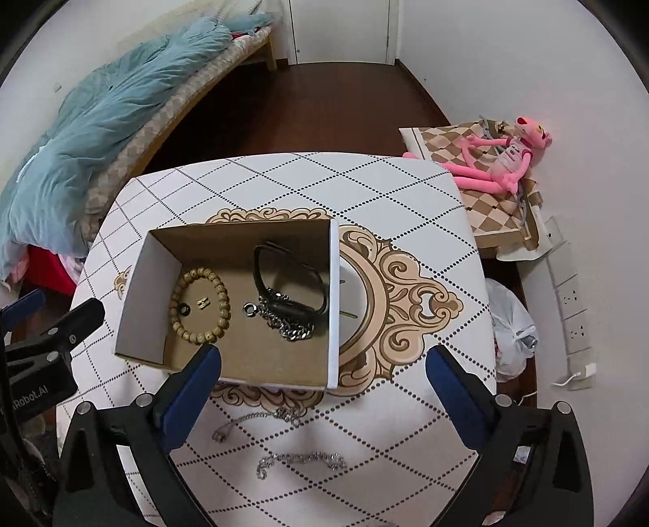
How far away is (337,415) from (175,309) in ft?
0.612

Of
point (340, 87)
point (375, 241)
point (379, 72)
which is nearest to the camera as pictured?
point (375, 241)

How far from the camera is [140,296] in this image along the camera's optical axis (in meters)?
0.181

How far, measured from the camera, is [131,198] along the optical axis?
0.318 m

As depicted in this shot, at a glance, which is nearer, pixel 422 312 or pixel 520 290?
pixel 422 312

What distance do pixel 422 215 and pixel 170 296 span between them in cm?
29.1

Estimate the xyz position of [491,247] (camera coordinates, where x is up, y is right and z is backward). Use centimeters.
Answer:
(6.9, 40.5, -50.4)

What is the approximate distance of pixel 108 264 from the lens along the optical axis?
0.263 meters

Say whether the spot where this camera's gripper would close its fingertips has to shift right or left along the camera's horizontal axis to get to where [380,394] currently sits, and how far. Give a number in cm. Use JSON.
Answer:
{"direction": "right", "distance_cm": 4.7}

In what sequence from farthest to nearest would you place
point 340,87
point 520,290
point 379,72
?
point 379,72
point 340,87
point 520,290

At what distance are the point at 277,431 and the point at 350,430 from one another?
0.201 ft

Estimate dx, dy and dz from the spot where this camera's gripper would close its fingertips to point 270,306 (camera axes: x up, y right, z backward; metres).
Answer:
(0.012, -0.043, -0.066)

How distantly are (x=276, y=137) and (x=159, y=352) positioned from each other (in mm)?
1125

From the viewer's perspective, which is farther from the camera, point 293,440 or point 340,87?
point 340,87

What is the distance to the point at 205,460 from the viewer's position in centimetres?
16.5

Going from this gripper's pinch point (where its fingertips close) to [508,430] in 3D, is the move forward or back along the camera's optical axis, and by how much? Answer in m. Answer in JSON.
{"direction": "back", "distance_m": 0.082}

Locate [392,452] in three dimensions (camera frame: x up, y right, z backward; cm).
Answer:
(-14.9, 5.9, -16.6)

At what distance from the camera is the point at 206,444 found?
0.564 ft

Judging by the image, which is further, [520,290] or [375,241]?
[520,290]

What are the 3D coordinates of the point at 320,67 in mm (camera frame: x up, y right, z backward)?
(1729, -25, -1539)

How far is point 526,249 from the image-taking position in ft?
1.641

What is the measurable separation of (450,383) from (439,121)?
4.761 feet

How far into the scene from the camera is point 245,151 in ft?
3.323

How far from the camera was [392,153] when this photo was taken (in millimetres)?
975

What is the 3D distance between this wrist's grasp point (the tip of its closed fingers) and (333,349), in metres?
0.014

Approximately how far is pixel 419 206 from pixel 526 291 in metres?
0.587

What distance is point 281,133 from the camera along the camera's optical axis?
3.488 ft
